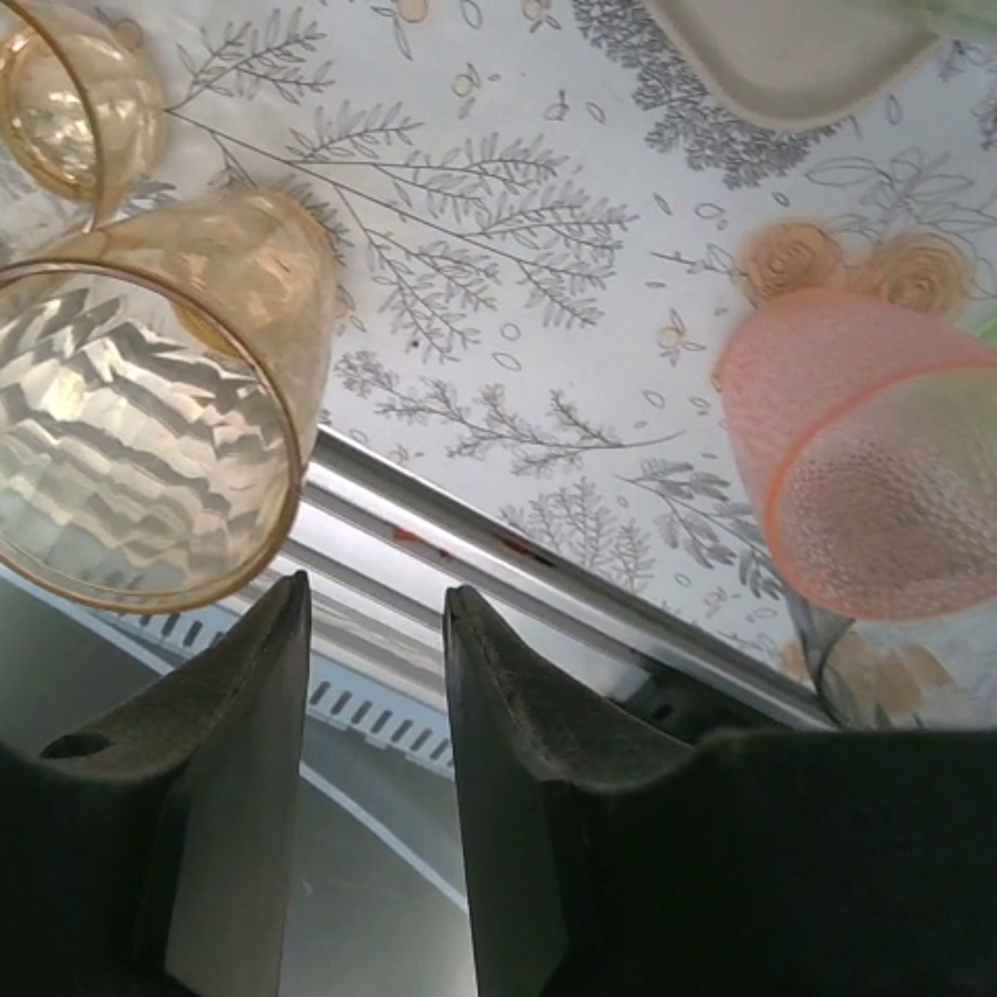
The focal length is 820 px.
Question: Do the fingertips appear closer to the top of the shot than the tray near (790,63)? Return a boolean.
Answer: false

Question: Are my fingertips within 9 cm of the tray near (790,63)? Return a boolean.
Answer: false

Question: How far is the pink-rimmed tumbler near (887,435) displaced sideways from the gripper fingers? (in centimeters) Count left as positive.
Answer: -12.6

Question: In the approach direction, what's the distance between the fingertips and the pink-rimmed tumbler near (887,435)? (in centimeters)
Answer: 6.0

